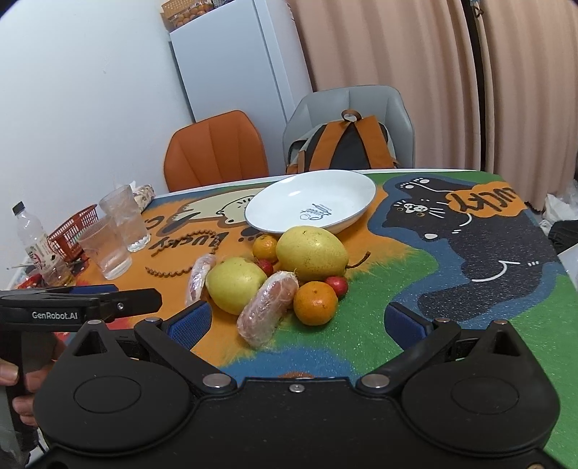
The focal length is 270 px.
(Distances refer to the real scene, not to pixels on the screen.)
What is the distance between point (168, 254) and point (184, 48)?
1.170 meters

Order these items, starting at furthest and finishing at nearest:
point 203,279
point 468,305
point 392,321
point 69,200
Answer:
point 69,200, point 203,279, point 468,305, point 392,321

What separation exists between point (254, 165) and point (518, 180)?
1625mm

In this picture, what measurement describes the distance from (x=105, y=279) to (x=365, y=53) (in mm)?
1576

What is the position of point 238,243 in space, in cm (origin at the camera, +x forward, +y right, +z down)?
(43.0, -8.2, 1.4)

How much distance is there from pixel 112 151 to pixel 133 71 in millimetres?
404

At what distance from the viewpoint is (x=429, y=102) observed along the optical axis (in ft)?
4.095

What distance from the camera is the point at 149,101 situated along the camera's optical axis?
1.019m

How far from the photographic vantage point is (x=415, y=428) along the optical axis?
38 mm

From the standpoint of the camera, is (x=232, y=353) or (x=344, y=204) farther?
(x=344, y=204)

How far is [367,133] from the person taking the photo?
0.764 meters

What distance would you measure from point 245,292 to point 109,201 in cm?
37.7

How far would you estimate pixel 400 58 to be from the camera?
1.164 meters

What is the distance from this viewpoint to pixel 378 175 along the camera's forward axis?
525 millimetres

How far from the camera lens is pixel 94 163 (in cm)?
80.3

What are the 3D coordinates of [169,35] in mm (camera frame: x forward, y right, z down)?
(1037, -644, -1058)

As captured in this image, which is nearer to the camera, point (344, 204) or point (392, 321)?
point (392, 321)

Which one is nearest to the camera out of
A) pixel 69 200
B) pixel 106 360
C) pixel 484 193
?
pixel 106 360

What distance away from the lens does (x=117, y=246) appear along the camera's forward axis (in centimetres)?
43.1

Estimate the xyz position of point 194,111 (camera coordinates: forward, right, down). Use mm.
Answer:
(1236, -493, -635)

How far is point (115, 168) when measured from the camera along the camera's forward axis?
0.896 metres

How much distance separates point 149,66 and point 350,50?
1.079 metres
